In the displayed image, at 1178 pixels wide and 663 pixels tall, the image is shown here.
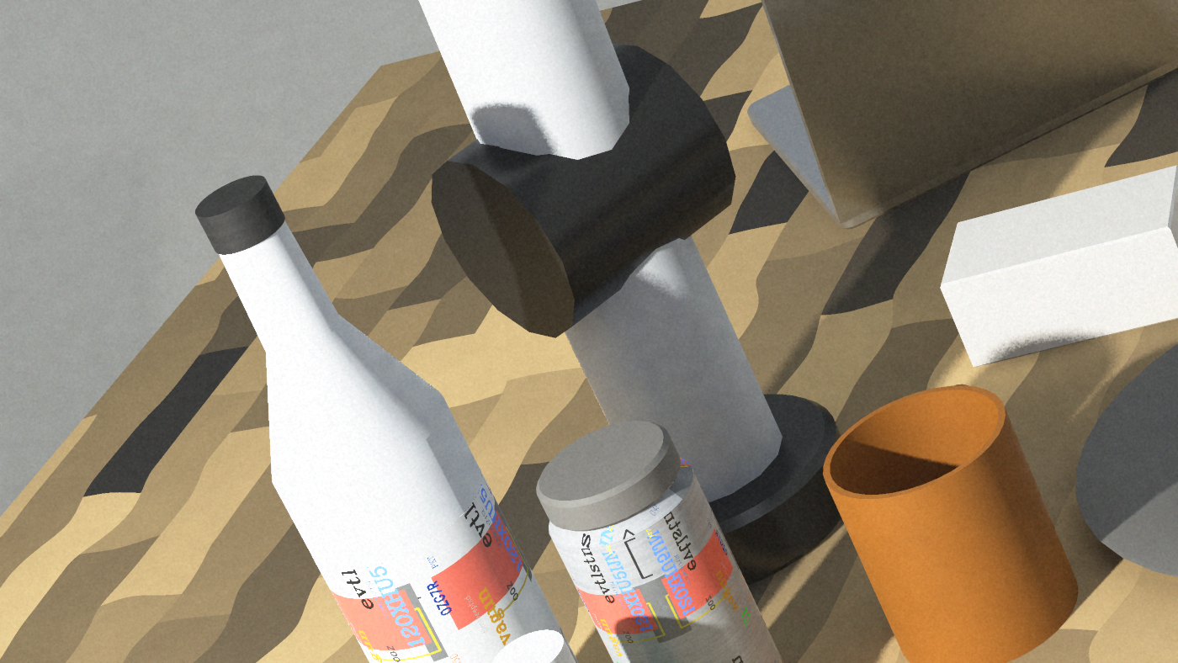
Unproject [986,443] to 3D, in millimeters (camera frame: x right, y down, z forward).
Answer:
(158, 45, 1189)

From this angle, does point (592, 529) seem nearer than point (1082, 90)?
Yes

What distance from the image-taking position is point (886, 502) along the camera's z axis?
1.186m

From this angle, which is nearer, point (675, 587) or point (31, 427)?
point (675, 587)

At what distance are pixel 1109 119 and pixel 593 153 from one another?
43.3cm

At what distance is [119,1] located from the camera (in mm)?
5582

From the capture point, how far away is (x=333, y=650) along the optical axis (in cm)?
145.8

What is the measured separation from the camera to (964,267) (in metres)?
1.423

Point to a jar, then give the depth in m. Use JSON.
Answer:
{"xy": [650, 551], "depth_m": 1.169}

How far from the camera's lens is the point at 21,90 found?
17.501 ft

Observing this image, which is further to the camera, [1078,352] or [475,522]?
[1078,352]

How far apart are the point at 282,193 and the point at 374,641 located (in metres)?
0.881

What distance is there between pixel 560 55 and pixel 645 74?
0.060m

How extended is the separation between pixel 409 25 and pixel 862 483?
355.8 centimetres

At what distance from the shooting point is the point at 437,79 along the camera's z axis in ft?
6.953

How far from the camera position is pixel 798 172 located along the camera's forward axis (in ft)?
5.563

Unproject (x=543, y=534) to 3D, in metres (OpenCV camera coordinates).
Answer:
(-0.022, 0.100, 1.472)

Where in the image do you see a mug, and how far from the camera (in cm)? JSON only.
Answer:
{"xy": [953, 532], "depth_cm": 118.9}

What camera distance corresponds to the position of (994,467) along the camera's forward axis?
118.9 centimetres
